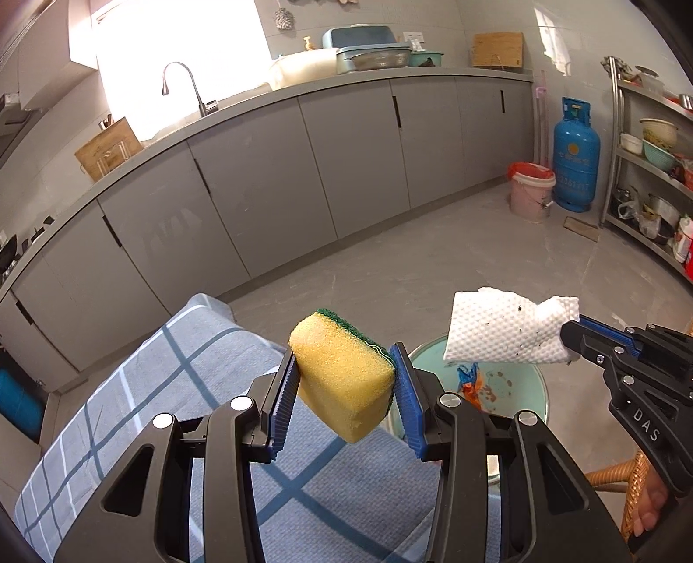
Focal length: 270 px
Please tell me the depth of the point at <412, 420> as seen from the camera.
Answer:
I'd say 7.5 centimetres.
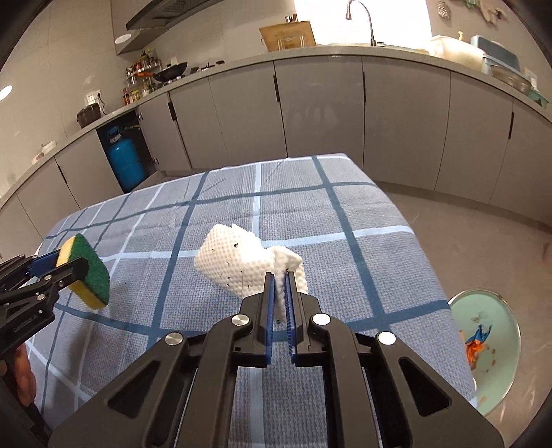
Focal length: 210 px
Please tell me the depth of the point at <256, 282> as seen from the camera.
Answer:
I'd say 13.7 centimetres.
